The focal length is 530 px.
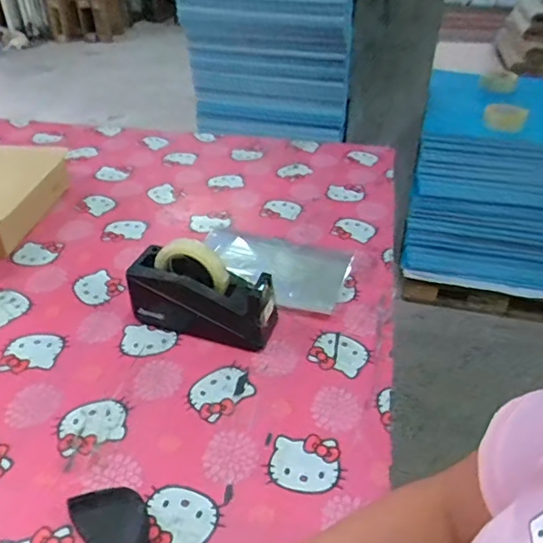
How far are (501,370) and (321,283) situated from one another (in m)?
1.26

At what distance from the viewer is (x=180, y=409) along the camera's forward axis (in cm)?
67.2

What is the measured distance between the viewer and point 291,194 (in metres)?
1.07

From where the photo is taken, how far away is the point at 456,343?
185.5 cm

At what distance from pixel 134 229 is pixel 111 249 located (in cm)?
6.7

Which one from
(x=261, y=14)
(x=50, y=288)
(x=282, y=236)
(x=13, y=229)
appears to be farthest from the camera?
(x=261, y=14)

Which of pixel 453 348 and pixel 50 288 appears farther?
pixel 453 348

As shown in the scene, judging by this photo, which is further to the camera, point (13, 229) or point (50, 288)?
point (13, 229)

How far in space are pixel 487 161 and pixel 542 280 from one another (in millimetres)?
467

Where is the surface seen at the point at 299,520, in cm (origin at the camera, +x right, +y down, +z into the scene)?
(2.9, 25.9, 55.4)

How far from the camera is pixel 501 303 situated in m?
1.90

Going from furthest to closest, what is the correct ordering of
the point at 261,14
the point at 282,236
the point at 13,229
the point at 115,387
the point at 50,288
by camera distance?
the point at 261,14 → the point at 13,229 → the point at 282,236 → the point at 50,288 → the point at 115,387

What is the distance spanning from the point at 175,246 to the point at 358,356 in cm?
29.1

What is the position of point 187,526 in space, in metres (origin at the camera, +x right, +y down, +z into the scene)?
(-0.086, 0.263, 0.550)

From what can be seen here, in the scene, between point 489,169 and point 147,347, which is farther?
point 489,169

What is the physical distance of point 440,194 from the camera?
1.79 metres

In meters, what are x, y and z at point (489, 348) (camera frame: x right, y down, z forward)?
(0.760, 0.270, 1.856)

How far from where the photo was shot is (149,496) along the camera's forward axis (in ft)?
1.89

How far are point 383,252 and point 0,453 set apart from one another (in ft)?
2.09

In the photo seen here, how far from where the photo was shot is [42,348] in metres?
0.76

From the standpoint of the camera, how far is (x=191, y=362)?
2.418 ft

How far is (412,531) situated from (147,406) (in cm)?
37.2

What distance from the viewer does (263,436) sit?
636 millimetres
